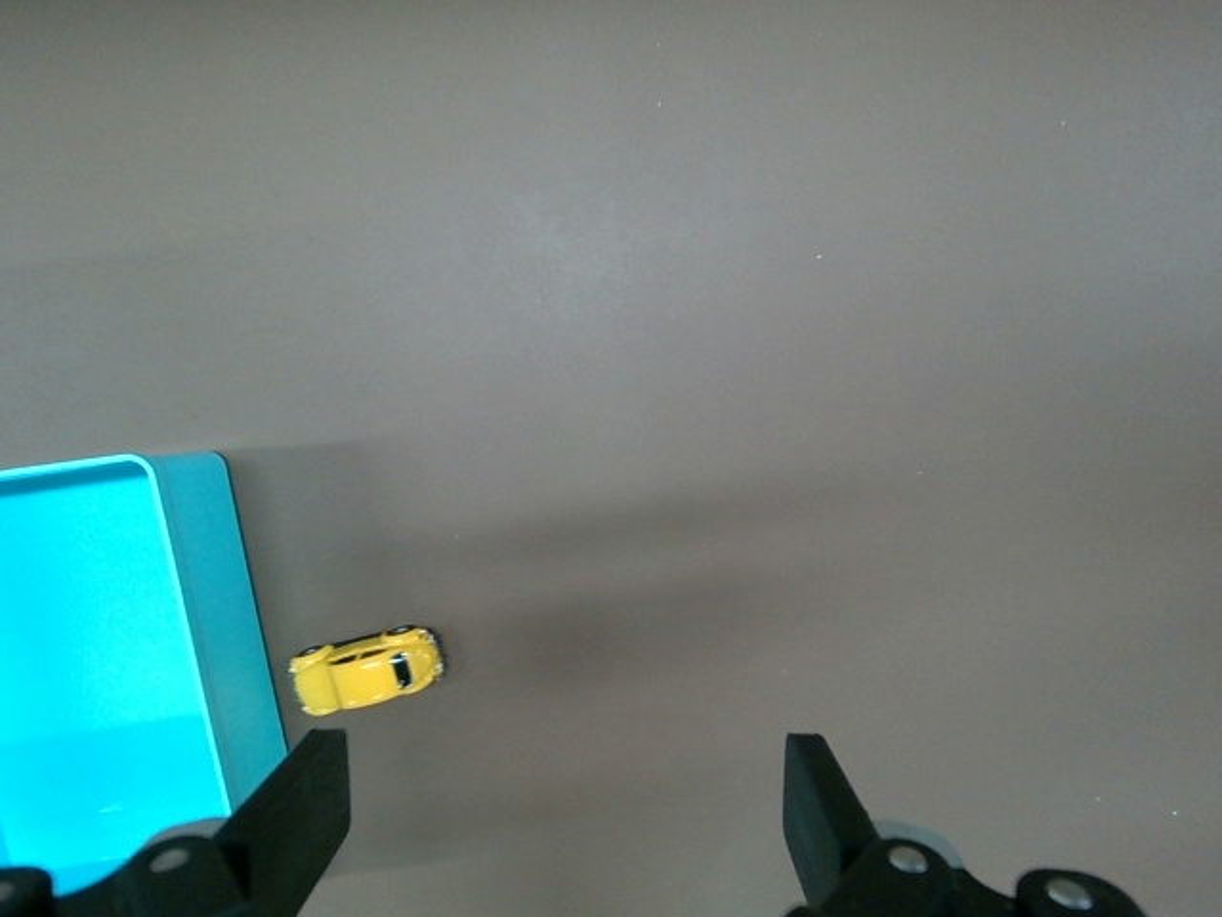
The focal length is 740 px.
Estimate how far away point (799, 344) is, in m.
0.527
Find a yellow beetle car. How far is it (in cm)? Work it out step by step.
Pixel: (369, 669)
Endpoints: (294, 687), (441, 654)
Apparent size = sqrt((441 - 294)^2 + (687 - 654)^2) = 151 px
Actual size: about 10.8 cm
Distance from the camera = focal length * actual size / apparent size = 740 * 10.8 / 151 = 52.9 cm
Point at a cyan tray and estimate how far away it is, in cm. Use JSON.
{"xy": [210, 593], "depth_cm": 47.8}
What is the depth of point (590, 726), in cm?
56.6
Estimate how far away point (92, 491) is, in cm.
52.8
